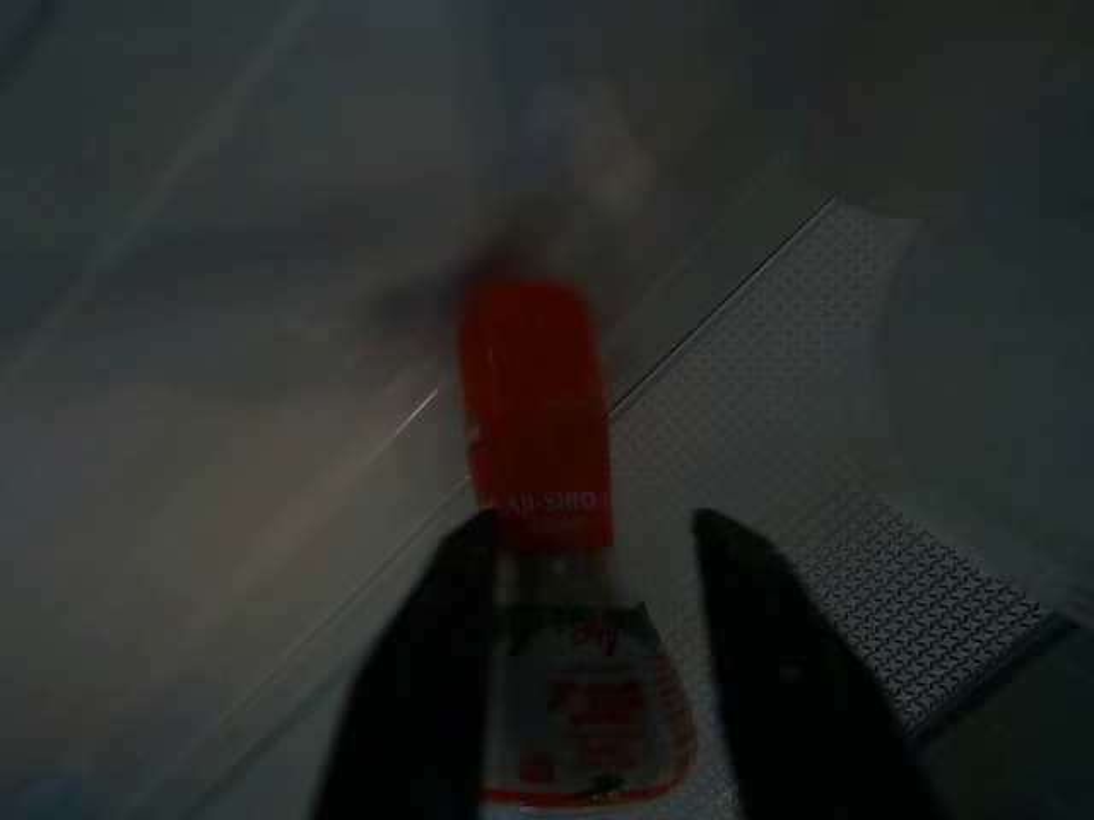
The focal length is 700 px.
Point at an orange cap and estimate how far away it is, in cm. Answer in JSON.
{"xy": [534, 388], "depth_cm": 11.8}
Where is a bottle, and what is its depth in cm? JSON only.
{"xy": [590, 730], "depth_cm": 9.7}
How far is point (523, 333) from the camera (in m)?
0.119
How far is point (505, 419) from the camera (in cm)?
11.7
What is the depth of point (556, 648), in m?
0.102
